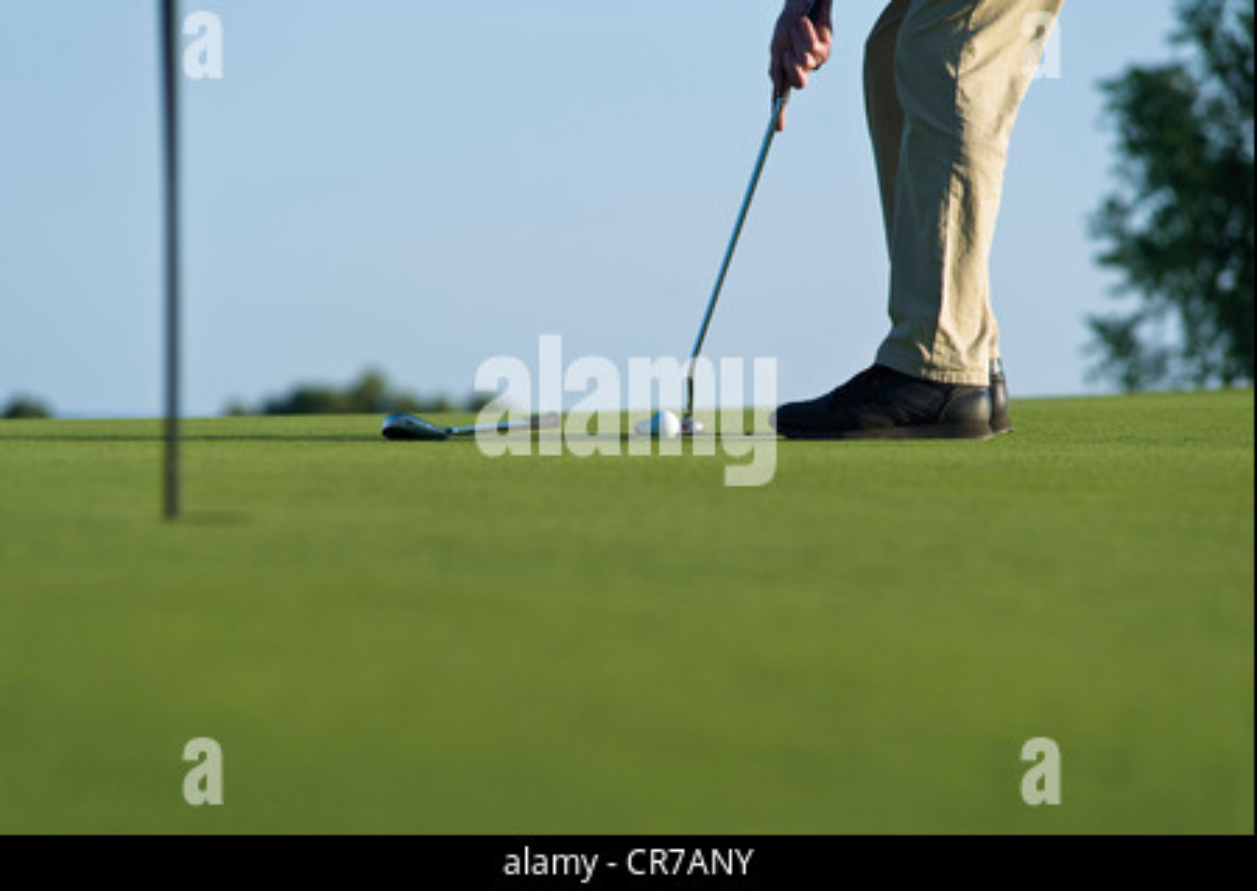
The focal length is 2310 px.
the black golf shoe at (892, 409) aperture needed: 0.1 metres
camera range to the black golf shoe at (892, 409): 3.2 metres
object length the black golf shoe at (892, 409): 0.3 metres
lens-to-golf club at (442, 434) distance: 3.3 metres
